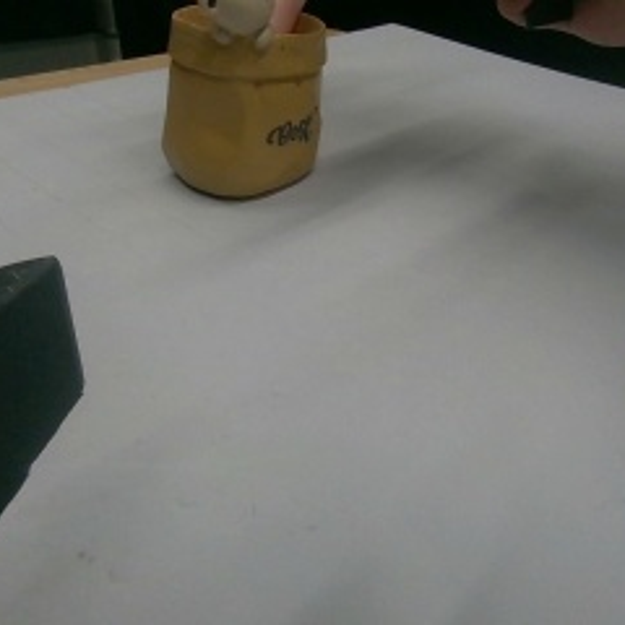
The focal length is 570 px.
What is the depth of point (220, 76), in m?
0.254
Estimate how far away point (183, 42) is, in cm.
25.6
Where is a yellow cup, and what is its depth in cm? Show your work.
Pixel: (243, 123)
Edge pixels: (236, 197), (248, 39)
Size in pixels = √((248 - 236)² + (197 - 39)²) = 158 px
True size ≈ 7.3 cm
Distance = focal length · true size / size in pixels = 570 · 7.3 / 158 = 26.3 cm
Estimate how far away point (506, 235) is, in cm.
29.0
